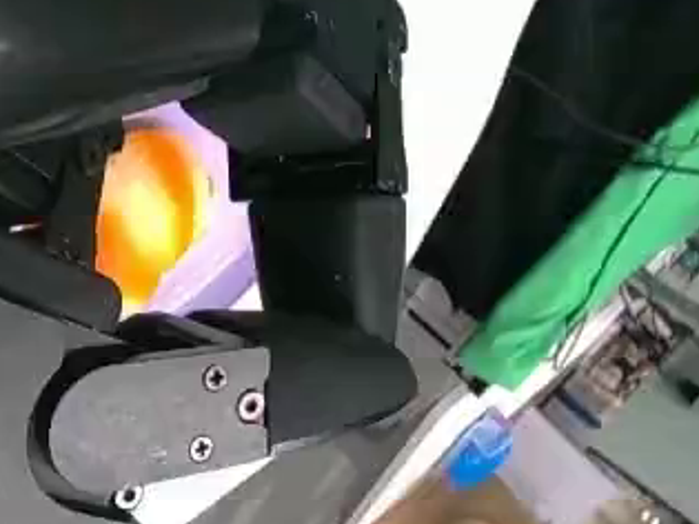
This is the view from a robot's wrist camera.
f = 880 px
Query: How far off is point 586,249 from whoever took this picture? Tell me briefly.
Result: Roughly 88 centimetres.
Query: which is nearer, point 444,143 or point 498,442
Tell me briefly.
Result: point 444,143
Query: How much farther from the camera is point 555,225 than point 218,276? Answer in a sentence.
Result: I'd say 44 centimetres.
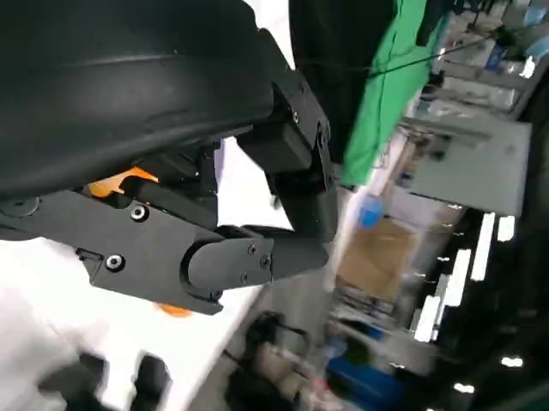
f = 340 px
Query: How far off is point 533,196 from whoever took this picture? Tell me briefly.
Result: Roughly 375 centimetres.
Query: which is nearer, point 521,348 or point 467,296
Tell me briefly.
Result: point 521,348
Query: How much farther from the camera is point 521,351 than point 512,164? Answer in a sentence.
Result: I'd say 207 centimetres.
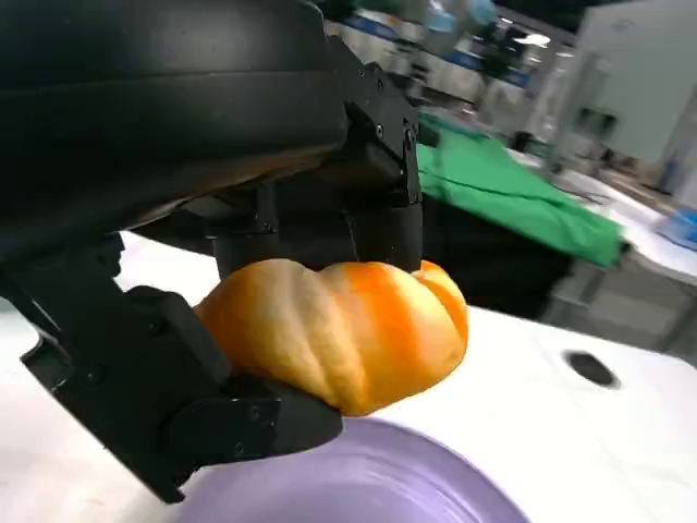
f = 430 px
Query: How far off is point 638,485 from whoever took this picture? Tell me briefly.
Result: Roughly 33 centimetres.
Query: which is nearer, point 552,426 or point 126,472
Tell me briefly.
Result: point 126,472
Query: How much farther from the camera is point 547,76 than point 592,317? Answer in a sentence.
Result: I'd say 415 centimetres.
